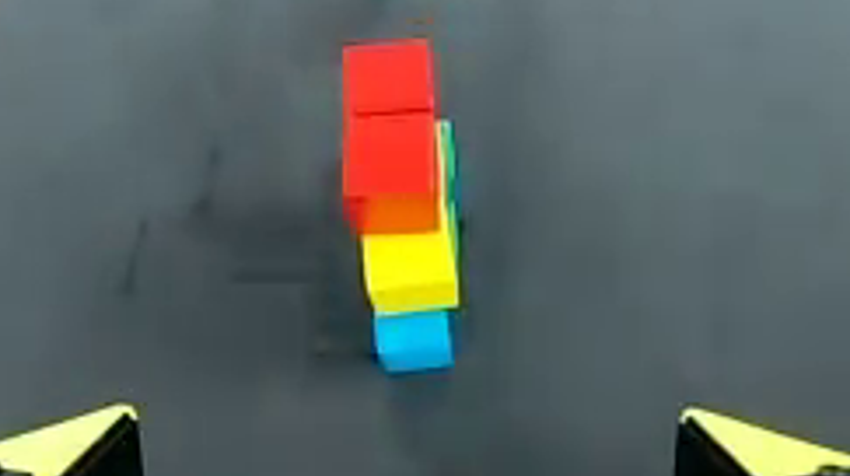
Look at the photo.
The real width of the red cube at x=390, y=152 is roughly 1.2 inches.
